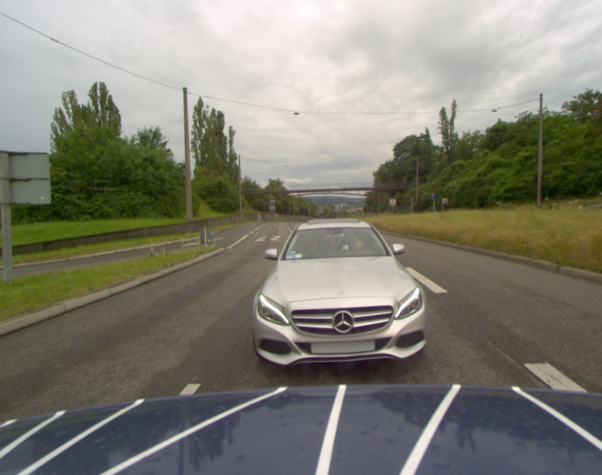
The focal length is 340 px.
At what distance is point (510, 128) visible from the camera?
55882mm

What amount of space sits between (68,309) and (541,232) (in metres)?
12.2

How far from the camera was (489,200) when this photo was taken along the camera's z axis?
3949cm

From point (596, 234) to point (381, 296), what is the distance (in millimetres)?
7234

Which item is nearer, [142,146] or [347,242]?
[347,242]

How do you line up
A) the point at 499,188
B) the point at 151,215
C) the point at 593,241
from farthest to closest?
1. the point at 499,188
2. the point at 151,215
3. the point at 593,241

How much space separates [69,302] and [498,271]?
965 centimetres

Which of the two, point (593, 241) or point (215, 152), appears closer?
point (593, 241)

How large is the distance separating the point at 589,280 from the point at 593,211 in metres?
5.77

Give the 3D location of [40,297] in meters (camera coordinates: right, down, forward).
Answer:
(-5.12, 1.16, 7.59)

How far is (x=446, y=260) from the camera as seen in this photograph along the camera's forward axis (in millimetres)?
10578

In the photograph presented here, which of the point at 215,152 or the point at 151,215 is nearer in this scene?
the point at 151,215

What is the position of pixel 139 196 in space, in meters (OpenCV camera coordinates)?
(-13.38, -3.62, 30.61)

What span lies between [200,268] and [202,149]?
63.9 meters

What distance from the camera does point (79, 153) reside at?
1159 inches

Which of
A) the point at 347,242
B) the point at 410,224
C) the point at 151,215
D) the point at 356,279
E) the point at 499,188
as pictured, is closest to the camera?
the point at 356,279

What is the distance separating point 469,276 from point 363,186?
223ft

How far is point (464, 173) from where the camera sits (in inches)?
2058

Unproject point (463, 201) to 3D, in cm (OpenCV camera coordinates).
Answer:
(2369, -525, 4580)

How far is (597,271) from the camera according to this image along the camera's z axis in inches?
255

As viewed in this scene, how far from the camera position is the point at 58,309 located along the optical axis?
6691 millimetres

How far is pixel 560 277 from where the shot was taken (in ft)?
23.2

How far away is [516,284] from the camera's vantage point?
6.75 meters
